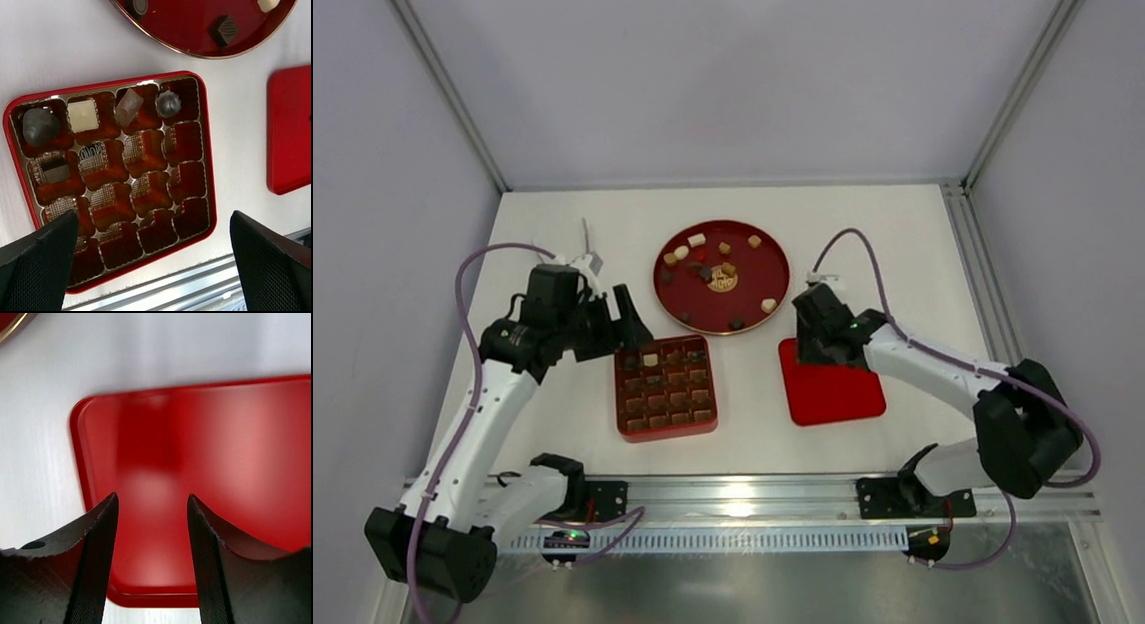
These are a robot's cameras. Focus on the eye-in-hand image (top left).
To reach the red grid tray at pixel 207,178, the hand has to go right.
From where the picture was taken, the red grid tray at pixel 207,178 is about thirteen inches away.
